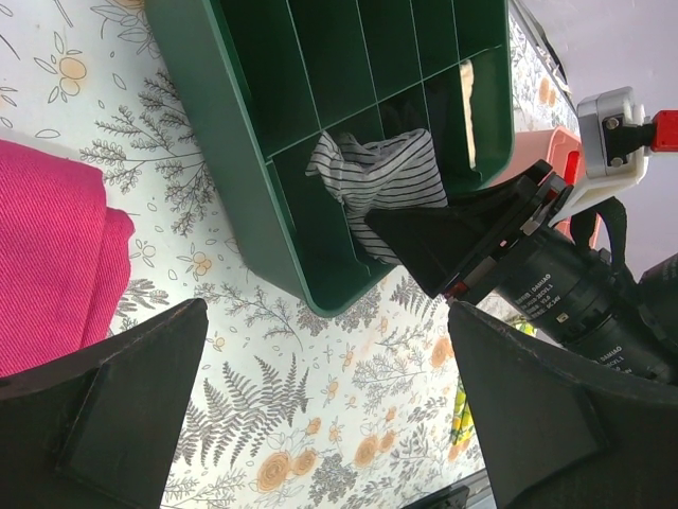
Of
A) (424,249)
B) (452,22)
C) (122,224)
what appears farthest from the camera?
(452,22)

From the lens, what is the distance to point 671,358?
0.230 metres

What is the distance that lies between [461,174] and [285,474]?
0.347 m

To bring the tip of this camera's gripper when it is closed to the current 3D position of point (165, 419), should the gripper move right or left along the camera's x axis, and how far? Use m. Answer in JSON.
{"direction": "left", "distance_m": 0.044}

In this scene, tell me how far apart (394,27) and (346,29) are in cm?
6.0

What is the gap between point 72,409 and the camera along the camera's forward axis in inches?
2.88

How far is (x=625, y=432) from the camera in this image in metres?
0.061

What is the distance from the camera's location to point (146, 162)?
0.865 feet

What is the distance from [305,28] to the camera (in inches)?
12.21

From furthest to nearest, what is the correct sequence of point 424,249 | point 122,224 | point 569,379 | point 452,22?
point 452,22 → point 424,249 → point 122,224 → point 569,379

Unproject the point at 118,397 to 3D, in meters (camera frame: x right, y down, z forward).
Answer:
(-0.046, 0.030, 0.089)

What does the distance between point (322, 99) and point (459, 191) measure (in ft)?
0.528

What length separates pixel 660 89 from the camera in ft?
2.298

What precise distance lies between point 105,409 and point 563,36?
31.33 inches

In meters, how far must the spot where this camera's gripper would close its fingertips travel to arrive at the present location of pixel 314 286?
0.157

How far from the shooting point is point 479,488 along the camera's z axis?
31.35 inches

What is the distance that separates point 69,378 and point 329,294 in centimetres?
22.8

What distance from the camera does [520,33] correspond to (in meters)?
0.582

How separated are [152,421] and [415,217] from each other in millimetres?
226

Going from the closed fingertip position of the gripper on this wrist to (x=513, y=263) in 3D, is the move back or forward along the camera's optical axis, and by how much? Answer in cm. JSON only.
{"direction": "forward", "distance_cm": 9.6}

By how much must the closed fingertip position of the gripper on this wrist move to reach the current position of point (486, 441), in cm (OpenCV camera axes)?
(4.5, 3.3, -3.5)

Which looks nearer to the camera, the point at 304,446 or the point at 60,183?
the point at 60,183

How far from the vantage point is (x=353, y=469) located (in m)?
0.492

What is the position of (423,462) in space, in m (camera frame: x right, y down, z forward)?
(0.138, 0.305, 0.617)

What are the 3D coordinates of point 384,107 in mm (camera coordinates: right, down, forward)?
(41, -116, 320)

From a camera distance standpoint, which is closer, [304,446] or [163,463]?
[163,463]

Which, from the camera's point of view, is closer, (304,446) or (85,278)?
(85,278)
